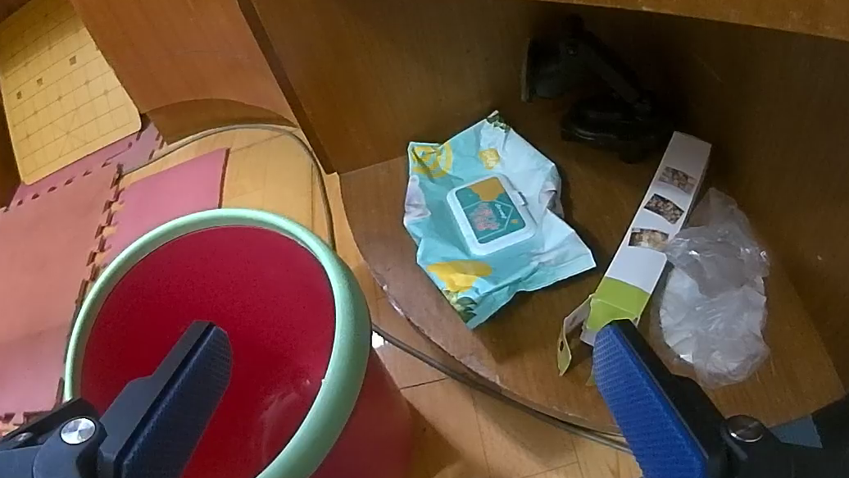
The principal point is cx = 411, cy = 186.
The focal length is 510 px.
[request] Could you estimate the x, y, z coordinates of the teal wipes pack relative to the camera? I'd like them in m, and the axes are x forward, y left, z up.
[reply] (0.446, -0.065, -0.038)
